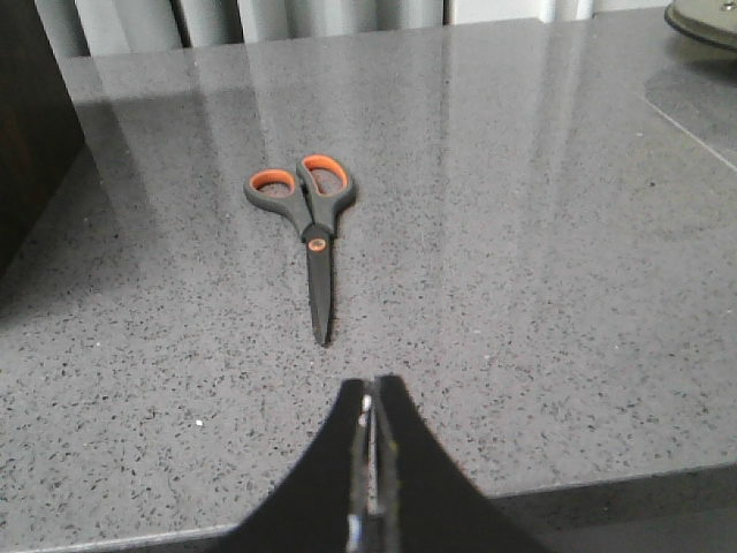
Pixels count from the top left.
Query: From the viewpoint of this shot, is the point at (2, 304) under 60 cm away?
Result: Yes.
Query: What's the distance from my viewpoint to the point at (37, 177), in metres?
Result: Approximately 0.404 m.
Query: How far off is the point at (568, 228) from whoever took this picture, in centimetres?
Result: Approximately 36.8 cm.
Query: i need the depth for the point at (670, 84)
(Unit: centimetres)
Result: Approximately 54.7 cm.
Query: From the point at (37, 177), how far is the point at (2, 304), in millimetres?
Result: Approximately 113 mm.
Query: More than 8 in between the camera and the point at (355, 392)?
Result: No.
